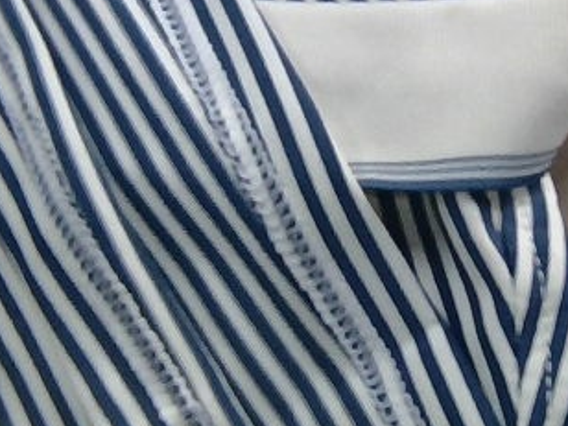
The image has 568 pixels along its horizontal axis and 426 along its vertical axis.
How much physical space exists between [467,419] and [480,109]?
2.28 inches

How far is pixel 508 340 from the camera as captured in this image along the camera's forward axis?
15.3 centimetres

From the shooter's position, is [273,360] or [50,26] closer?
[273,360]

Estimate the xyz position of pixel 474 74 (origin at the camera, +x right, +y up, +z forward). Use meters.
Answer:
(0.036, 0.026, 0.161)

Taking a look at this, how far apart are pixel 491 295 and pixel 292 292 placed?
0.038 m

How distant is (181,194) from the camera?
0.578 ft

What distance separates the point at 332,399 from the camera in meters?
0.158

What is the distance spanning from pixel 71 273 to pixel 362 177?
0.061 metres

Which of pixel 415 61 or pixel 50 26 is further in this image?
pixel 50 26

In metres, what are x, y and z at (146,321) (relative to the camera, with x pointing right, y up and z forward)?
(-0.027, -0.021, 0.170)

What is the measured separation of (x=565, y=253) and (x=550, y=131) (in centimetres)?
2.3

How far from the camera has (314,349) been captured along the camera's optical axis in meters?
0.162

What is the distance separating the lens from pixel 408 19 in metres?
0.169

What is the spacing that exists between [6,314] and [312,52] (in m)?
0.081

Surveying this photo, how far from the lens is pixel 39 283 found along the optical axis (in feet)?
0.580

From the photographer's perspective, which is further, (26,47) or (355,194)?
(26,47)

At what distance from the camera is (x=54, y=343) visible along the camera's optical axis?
173 millimetres

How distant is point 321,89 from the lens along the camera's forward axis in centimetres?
17.2

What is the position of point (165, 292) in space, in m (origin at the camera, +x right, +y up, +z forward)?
(-0.023, -0.016, 0.172)

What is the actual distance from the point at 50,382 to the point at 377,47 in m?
0.092

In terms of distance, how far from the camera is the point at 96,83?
18.5 cm
